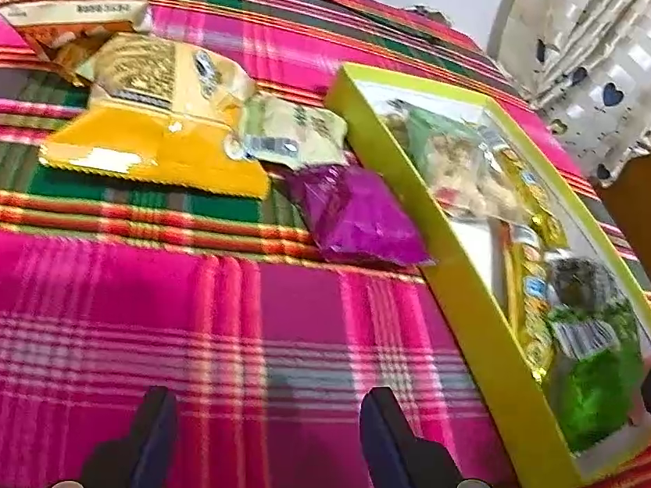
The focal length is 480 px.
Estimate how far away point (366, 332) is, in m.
0.205
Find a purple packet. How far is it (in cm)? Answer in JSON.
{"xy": [352, 213], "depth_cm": 20.3}
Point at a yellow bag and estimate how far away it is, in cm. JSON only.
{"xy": [161, 118], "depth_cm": 19.0}
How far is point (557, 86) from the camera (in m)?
0.719
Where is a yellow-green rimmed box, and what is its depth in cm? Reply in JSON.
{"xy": [461, 277], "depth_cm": 20.6}
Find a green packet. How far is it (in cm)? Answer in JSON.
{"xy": [283, 132], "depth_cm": 24.9}
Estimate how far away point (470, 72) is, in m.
0.485
